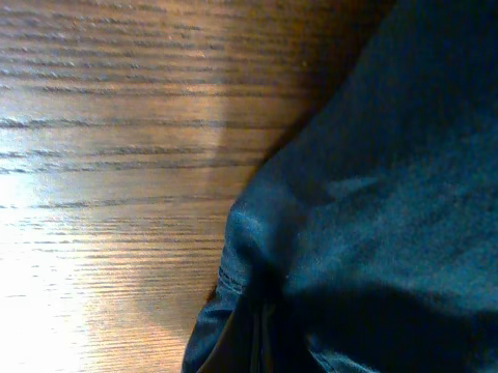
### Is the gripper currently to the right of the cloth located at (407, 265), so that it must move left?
no

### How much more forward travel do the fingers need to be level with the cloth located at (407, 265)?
The remaining forward travel before the fingers are even with the cloth located at (407, 265) is 0.005m.

